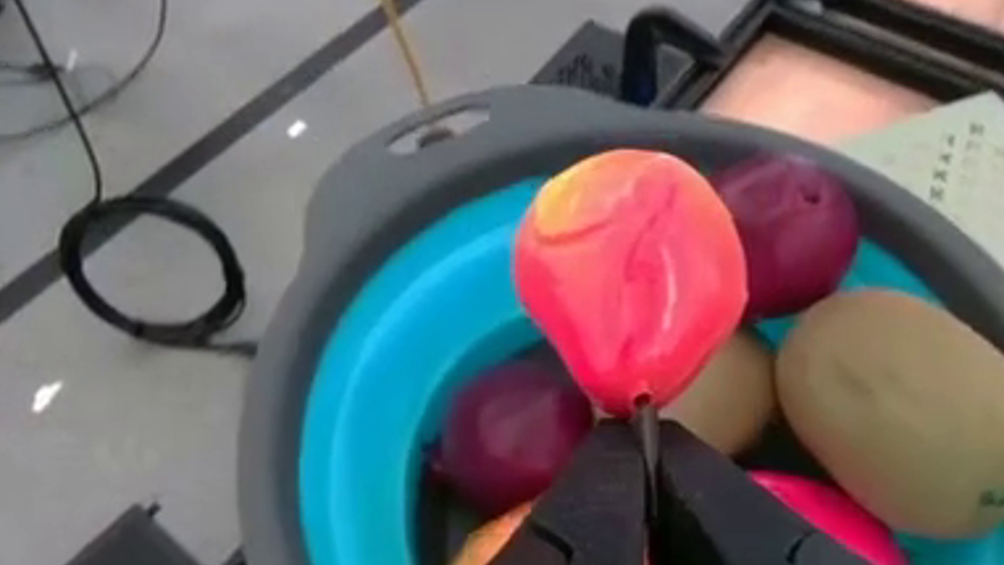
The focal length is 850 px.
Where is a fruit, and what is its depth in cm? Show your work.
Position in the image: (910, 411)
Edges: (844, 490), (974, 332)
Span in the image = √((974 − 844)² + (490 − 332)²) = 205 px
Real span ≈ 4.8 cm
Distance = focal length × real span ÷ span in the image = 850 × 4.8 ÷ 205 = 19.9 cm
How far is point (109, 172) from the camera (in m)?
1.793
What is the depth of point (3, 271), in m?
1.632
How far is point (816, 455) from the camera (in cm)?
21.6
